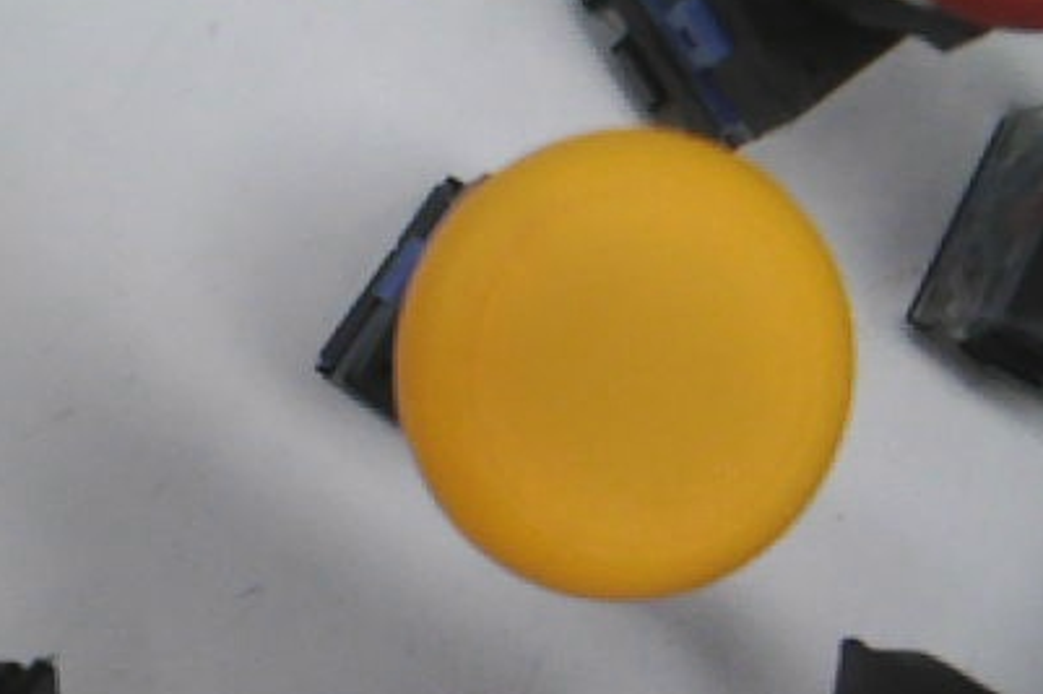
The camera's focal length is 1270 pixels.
The camera sees the yellow button @ (625,341) at a depth of 10 centimeters.
The real width of the yellow button @ (625,341) is roughly 4 centimeters.
